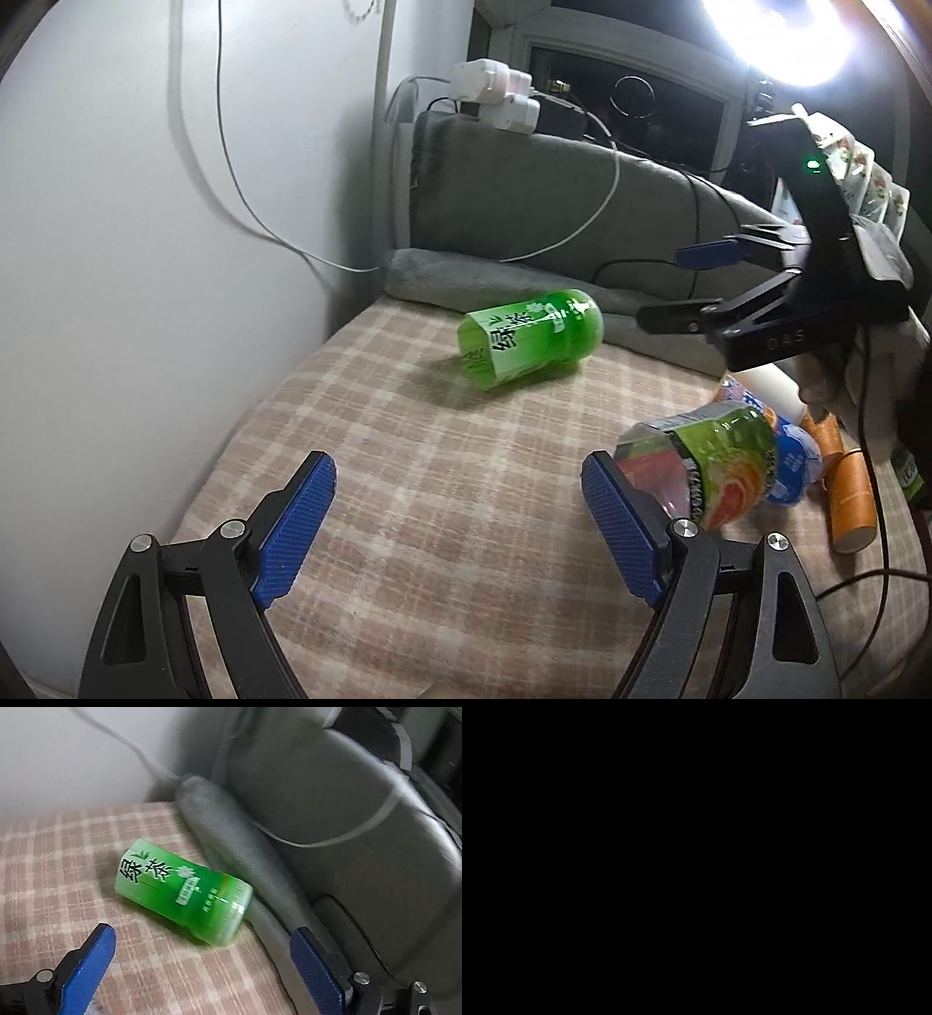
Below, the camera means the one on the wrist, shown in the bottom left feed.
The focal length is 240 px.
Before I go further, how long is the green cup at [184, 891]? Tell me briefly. I make the green cup at [184, 891] about 0.115 m.
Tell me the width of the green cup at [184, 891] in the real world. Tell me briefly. 0.053 m, roughly.
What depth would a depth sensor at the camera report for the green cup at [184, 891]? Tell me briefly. Close to 0.194 m.
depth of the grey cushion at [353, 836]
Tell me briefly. That's 0.174 m.
